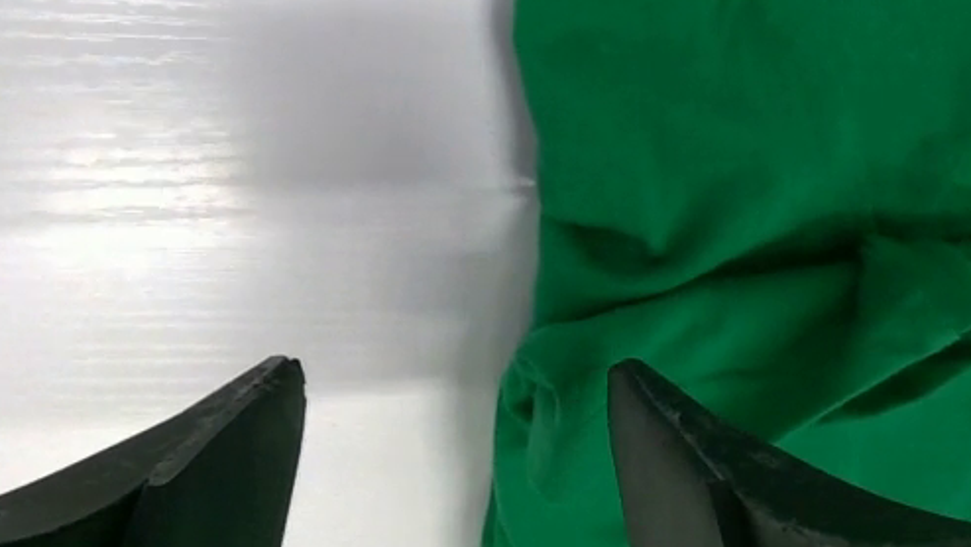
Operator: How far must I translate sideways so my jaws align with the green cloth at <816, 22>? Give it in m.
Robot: 0.074 m right or so.
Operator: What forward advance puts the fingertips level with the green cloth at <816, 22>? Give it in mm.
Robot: I'd say 59 mm.
